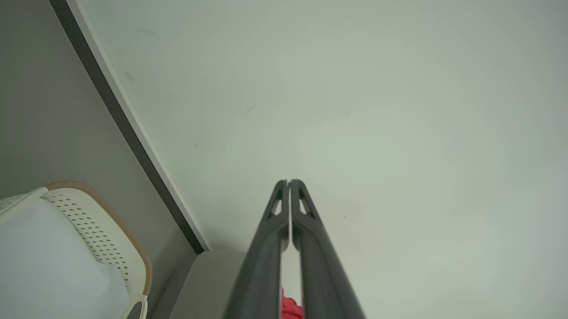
[INFO] pixel column 400, row 261 distance from lens: 33.3 inches
[INFO] pixel column 336, row 117 range from camera: 21.5 inches
[INFO] pixel column 167, row 91 compared to pixel column 396, row 240, nearer: Pixel column 167, row 91
[INFO] pixel column 334, row 77 depth value: 19.5 inches
[INFO] range to pixel column 491, row 149: 22.0 inches
[INFO] camera range to pixel column 479, row 126: 20.8 inches
